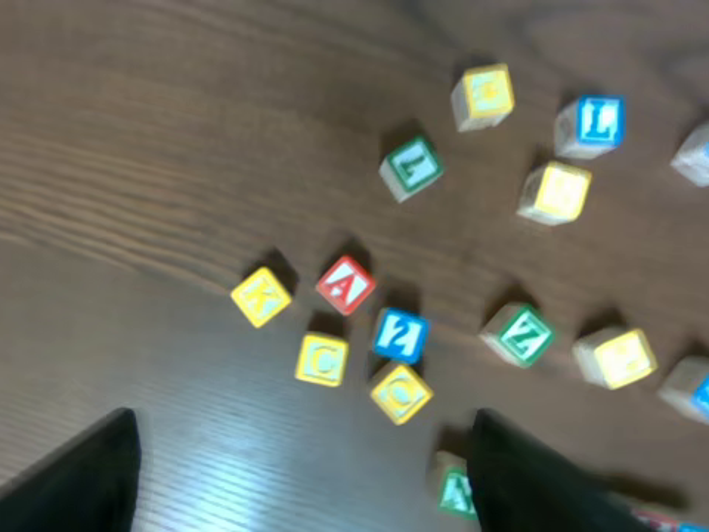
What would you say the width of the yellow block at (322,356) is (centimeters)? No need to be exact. 3cm.
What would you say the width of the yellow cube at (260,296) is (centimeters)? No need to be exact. 3cm.
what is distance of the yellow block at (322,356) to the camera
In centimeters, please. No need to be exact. 32cm.
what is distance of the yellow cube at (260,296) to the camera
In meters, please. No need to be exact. 0.32m.
